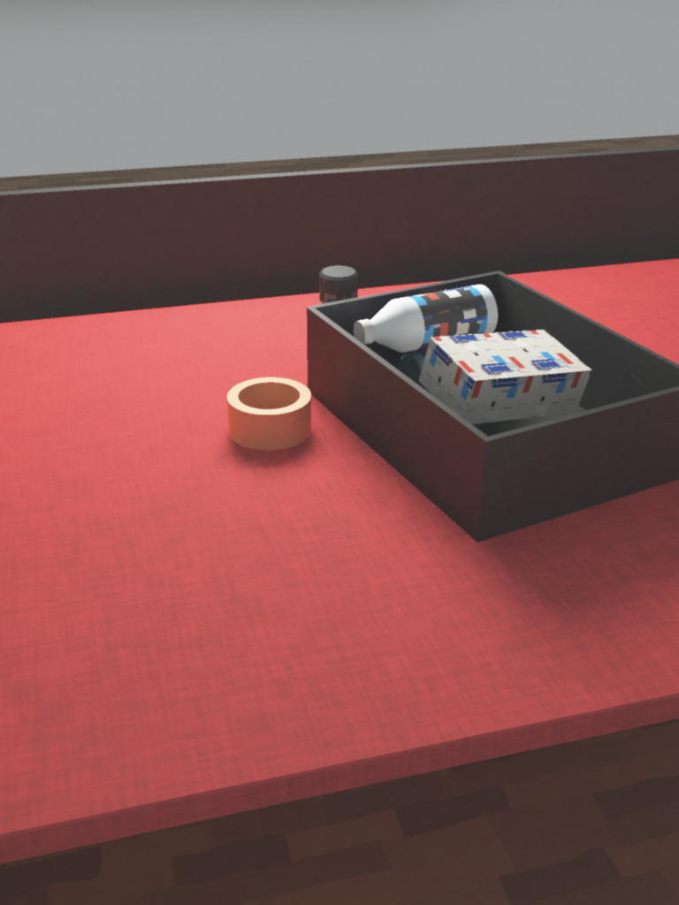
Q: How far does the camera sit from the box located at [504, 376] in feet? No need to be exact.
A: 4 ft.
Q: Is the bottle located at [430, 318] in excess of 9 ft from the lens? Write 1 for yes and 0 for no.
A: 0
Q: how far away is the spot at pixel [171, 733] from the camera in this shot
Use feet. No need to be exact.
A: 3 ft.
Q: Depth reading at the spot at pixel [553, 307] in feet? No need to be exact.
A: 4 ft.
Q: Give me the depth of the spot at pixel [336, 411]. Use feet. No need to be exact.
A: 4 ft.
